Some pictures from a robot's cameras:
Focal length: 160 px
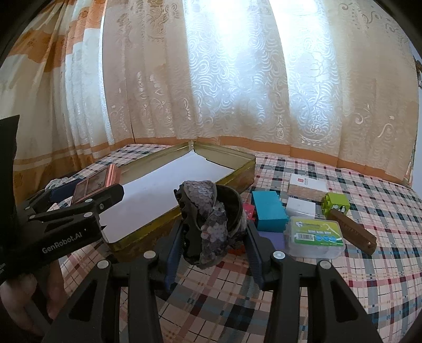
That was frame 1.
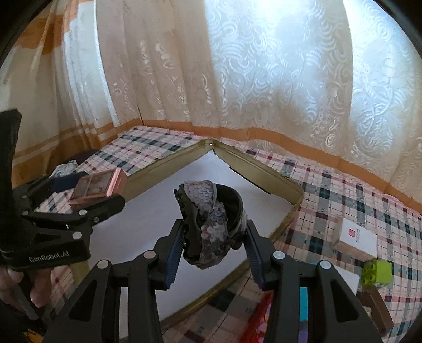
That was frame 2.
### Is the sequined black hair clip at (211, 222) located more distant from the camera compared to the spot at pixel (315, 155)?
No

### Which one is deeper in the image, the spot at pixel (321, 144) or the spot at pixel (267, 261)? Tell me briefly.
It would be the spot at pixel (321, 144).

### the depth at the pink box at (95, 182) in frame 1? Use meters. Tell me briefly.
Looks like 0.147m.

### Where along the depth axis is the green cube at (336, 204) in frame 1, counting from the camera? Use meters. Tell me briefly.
Its depth is about 0.196m.

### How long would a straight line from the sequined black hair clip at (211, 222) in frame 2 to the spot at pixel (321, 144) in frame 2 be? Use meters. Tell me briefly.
Roughly 0.292m in a straight line.

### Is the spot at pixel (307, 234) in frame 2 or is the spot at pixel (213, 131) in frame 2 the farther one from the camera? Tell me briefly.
The spot at pixel (213, 131) in frame 2, I'd say.

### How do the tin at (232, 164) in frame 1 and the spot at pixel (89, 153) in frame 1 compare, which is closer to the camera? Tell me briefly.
The tin at (232, 164) in frame 1 is in front.

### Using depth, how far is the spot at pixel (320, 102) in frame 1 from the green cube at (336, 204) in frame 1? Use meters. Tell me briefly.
Roughly 0.262m.

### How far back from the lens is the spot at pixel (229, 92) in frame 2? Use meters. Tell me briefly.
Depth: 0.296m.

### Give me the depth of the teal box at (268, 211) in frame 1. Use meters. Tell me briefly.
Around 0.197m.

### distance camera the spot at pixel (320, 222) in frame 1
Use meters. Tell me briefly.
It's roughly 0.176m from the lens.

